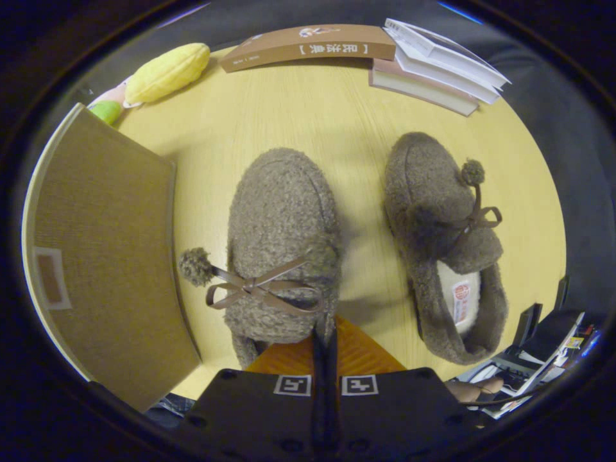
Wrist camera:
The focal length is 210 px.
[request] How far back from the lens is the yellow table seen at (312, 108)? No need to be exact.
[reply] 21 cm
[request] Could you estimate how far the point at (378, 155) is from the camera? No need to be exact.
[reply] 20 cm
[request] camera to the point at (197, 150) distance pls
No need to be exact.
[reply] 20 cm
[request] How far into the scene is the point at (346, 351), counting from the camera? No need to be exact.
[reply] 9 cm
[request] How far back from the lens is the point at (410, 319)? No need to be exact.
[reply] 18 cm
